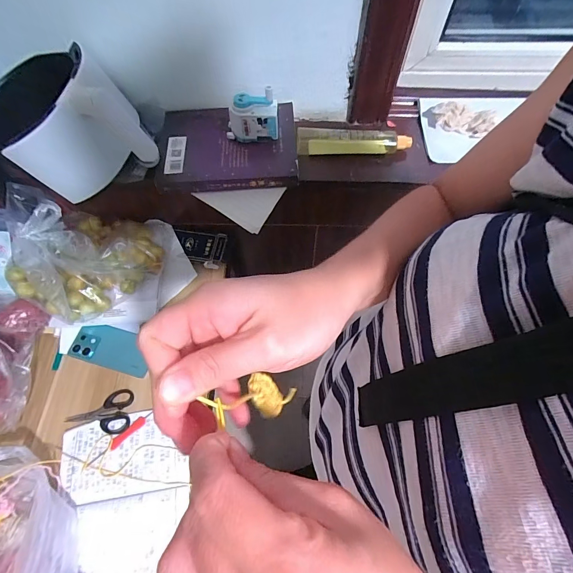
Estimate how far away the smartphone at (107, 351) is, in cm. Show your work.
Edge pixels: (70, 346), (147, 370)
Real span across the view ≈ 15.6 cm
Apparent span = sqrt((147 - 70)^2 + (370 - 346)^2) = 81 px
Focal length ≈ 330 px
Distance = focal length * real span / apparent span = 330 * 15.6 / 81 = 63.6 cm
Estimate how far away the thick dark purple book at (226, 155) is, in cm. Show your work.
Edge pixels: (159, 152), (296, 143)
Real span across the view ≈ 24.6 cm
Apparent span = sqrt((296 - 159)^2 + (152 - 143)^2) = 137 px
Distance = focal length * real span / apparent span = 330 * 24.6 / 137 = 59.3 cm
